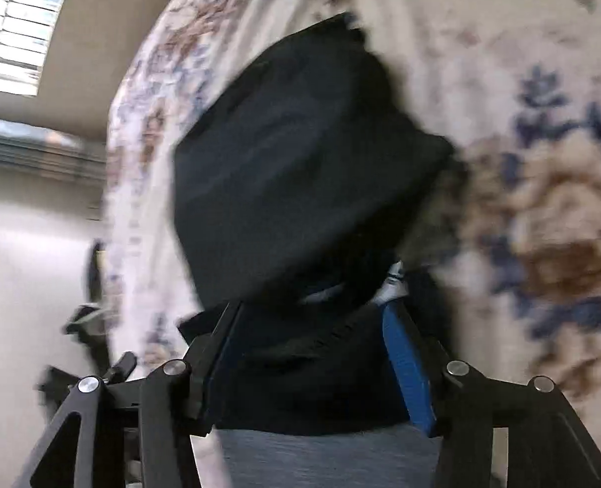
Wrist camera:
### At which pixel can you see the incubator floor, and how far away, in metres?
I don't see the incubator floor anywhere in the frame.

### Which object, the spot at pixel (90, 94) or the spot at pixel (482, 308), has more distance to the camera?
The spot at pixel (90, 94).

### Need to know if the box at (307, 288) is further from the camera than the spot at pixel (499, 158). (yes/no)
I can't spot any box.

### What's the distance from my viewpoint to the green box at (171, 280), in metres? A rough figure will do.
This photo doesn't show any green box.

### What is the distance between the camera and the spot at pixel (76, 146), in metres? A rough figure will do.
1.37 m.

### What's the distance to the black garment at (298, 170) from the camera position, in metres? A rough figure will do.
0.26 m.

